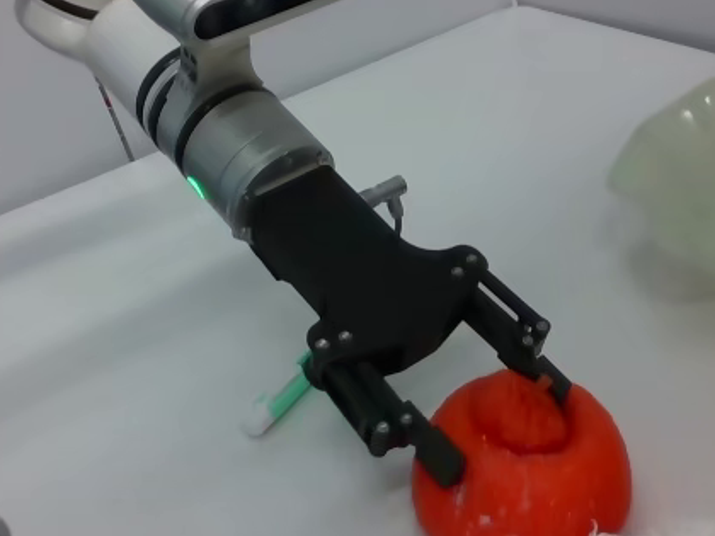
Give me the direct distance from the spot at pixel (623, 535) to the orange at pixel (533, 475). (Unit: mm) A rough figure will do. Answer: 50 millimeters
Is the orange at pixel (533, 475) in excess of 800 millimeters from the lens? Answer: nope
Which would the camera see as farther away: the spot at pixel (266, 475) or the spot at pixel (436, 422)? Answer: the spot at pixel (266, 475)
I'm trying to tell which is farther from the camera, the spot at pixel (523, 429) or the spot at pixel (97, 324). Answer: the spot at pixel (97, 324)
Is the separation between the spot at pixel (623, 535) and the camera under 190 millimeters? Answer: nope
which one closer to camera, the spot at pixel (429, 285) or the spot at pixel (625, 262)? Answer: the spot at pixel (429, 285)
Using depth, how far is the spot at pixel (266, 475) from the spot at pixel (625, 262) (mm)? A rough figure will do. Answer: 229 millimeters
